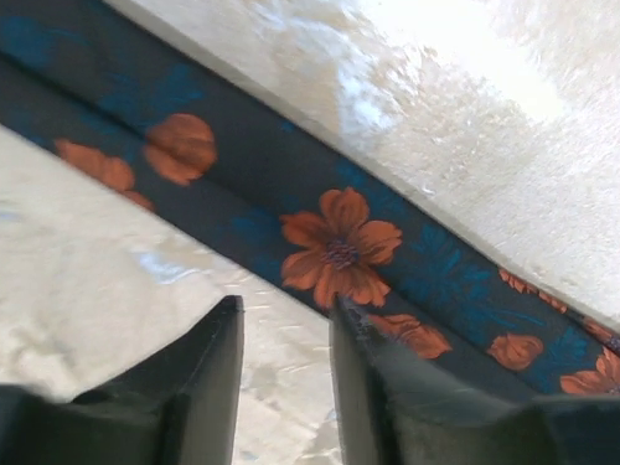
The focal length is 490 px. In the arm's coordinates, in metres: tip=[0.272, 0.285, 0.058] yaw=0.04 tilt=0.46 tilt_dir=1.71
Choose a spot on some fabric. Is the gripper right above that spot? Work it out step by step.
Fabric: at (32, 53)
Where the gripper would land: (290, 245)
Error right in the picture: about -0.084 m
Error up in the picture: about 0.068 m
Picture right, in the arm's axes = (cos(yaw), sin(yaw)) = (cos(0.04), sin(0.04)) = (0.999, 0.040)
Picture up, in the arm's axes = (-sin(yaw), cos(yaw)) = (-0.040, 0.999)
Move = error right * picture right + error up * picture up = -0.084 * (0.999, 0.040) + 0.068 * (-0.040, 0.999) = (-0.087, 0.065) m
Target = tip + move = (0.272, 0.285) + (-0.087, 0.065) = (0.185, 0.350) m
Distance to move = sqrt((-0.087)^2 + 0.065^2) = 0.109 m
Lined up (within 0.02 m)? 0.109 >= 0.02, so no
